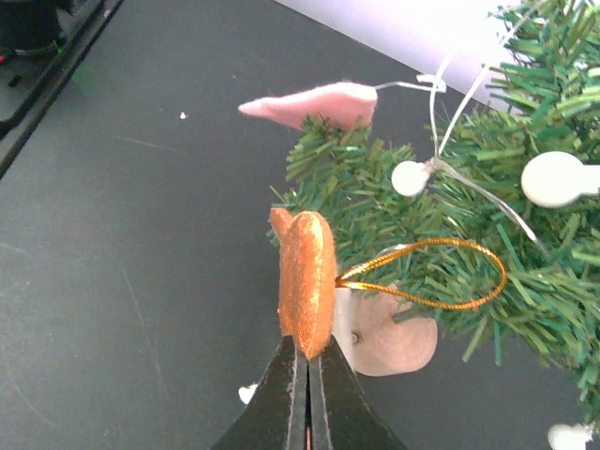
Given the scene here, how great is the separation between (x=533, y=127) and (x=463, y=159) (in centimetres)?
2.6

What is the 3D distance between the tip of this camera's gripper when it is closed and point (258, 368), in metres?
0.233

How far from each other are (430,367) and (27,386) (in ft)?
1.129

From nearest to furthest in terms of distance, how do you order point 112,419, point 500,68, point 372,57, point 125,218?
1. point 500,68
2. point 112,419
3. point 125,218
4. point 372,57

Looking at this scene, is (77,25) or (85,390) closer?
(85,390)

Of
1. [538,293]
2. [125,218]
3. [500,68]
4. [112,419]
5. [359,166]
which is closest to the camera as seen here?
[538,293]

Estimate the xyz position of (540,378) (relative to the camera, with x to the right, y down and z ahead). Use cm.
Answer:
(28.0, 17.4, 41.6)

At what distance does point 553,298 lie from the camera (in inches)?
3.95

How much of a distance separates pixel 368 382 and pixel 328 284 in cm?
29.4

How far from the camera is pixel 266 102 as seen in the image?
20.9cm

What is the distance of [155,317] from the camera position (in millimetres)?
295

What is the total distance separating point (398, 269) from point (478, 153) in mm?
99

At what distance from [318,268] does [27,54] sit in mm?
389

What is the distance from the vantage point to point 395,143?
0.489m

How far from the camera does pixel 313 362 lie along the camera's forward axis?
7.5cm

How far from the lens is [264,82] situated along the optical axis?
446 millimetres

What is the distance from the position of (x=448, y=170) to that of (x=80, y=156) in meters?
0.316

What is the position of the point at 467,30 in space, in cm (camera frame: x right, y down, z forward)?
(27.1, -31.0, 57.4)

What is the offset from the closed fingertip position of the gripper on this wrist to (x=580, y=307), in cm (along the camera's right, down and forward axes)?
(7.8, -1.0, 0.7)

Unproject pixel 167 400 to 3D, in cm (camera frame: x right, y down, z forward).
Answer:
(-9.8, 13.2, 27.6)

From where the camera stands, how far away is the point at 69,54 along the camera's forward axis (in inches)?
14.18

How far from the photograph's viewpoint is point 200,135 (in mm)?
381

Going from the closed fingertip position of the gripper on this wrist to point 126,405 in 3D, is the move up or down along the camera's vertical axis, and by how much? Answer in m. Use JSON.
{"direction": "down", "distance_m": 0.097}

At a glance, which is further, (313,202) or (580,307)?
(313,202)

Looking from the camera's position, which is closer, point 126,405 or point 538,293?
point 538,293

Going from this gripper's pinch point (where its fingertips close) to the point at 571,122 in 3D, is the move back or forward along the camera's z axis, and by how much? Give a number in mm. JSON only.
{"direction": "forward", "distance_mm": 20}

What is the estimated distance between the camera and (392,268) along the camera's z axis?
0.219 metres
